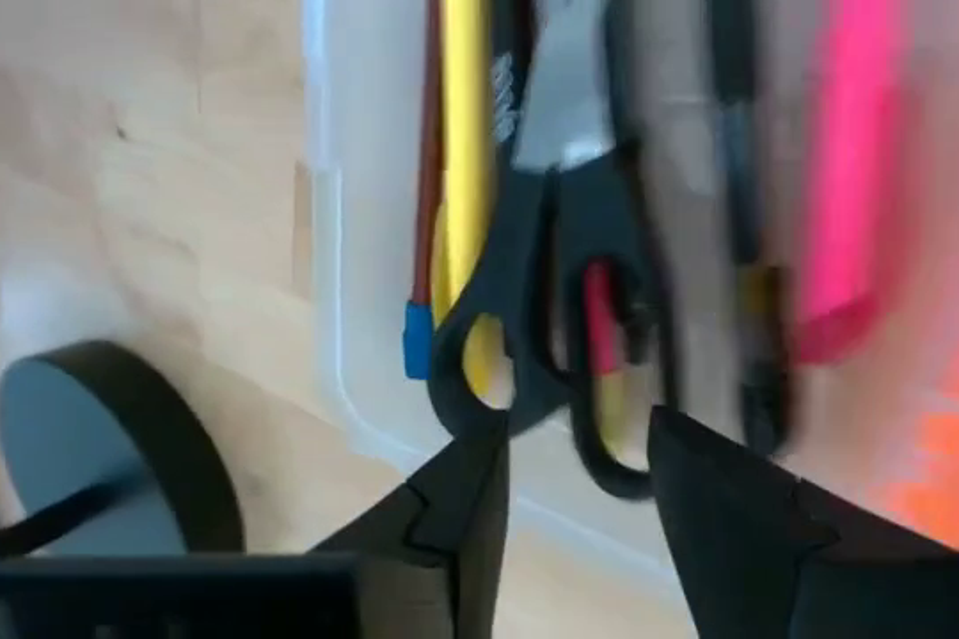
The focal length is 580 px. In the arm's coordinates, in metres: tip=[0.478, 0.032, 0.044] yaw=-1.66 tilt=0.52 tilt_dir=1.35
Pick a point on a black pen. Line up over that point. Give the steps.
Black pen: pixel (741, 210)
Going straight down, the gripper lands at: (612, 391)
Error right in the image ≈ 0.021 m
Error up in the image ≈ 0.038 m
Image right, in the arm's axes = (cos(yaw), sin(yaw)) = (cos(-1.66), sin(-1.66)) = (-0.089, -0.996)
Image up, in the arm's axes = (-sin(yaw), cos(yaw)) = (0.996, -0.089)
Move = error right · image right + error up · image up = 0.021 · (-0.089, -0.996) + 0.038 · (0.996, -0.089) = (0.036, -0.024) m
Target = tip + move = (0.478, 0.032) + (0.036, -0.024) = (0.514, 0.008) m
Distance to move = √(0.036² + (-0.024)²) = 0.043 m
Already lined up (within 0.02 m)? 0.043 ≥ 0.02, so no
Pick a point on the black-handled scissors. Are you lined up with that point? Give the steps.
Black-handled scissors: pixel (560, 267)
Going straight down, the gripper lands at: (612, 391)
Error right in the image ≈ -0.012 m
Error up in the image ≈ 0.026 m
Image right, in the arm's axes = (cos(yaw), sin(yaw)) = (cos(-1.66), sin(-1.66)) = (-0.089, -0.996)
Image up, in the arm's axes = (-sin(yaw), cos(yaw)) = (0.996, -0.089)
Move = error right · image right + error up · image up = -0.012 · (-0.089, -0.996) + 0.026 · (0.996, -0.089) = (0.027, 0.010) m
Target = tip + move = (0.478, 0.032) + (0.027, 0.010) = (0.505, 0.042) m
Distance to move = √(0.027² + 0.010²) = 0.029 m
Lined up (within 0.02 m)? 0.029 ≥ 0.02, so no
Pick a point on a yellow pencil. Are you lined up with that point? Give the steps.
Yellow pencil: pixel (464, 144)
Going straight down, the gripper lands at: (612, 391)
Error right in the image ≈ -0.040 m
Error up in the image ≈ 0.052 m
Image right, in the arm's axes = (cos(yaw), sin(yaw)) = (cos(-1.66), sin(-1.66)) = (-0.089, -0.996)
Image up, in the arm's axes = (-sin(yaw), cos(yaw)) = (0.996, -0.089)
Move = error right · image right + error up · image up = -0.040 · (-0.089, -0.996) + 0.052 · (0.996, -0.089) = (0.055, 0.035) m
Target = tip + move = (0.478, 0.032) + (0.055, 0.035) = (0.533, 0.067) m
Distance to move = √(0.055² + 0.035²) = 0.065 m
Lined up (within 0.02 m)? 0.065 ≥ 0.02, so no
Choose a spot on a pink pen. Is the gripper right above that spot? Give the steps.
Pink pen: pixel (855, 160)
Going straight down, the gripper lands at: (612, 391)
Error right in the image ≈ 0.040 m
Error up in the image ≈ 0.048 m
Image right, in the arm's axes = (cos(yaw), sin(yaw)) = (cos(-1.66), sin(-1.66)) = (-0.089, -0.996)
Image up, in the arm's axes = (-sin(yaw), cos(yaw)) = (0.996, -0.089)
Move = error right · image right + error up · image up = 0.040 · (-0.089, -0.996) + 0.048 · (0.996, -0.089) = (0.044, -0.044) m
Target = tip + move = (0.478, 0.032) + (0.044, -0.044) = (0.522, -0.012) m
Distance to move = √(0.044² + (-0.044)²) = 0.062 m
Lined up (within 0.02 m)? 0.062 ≥ 0.02, so no
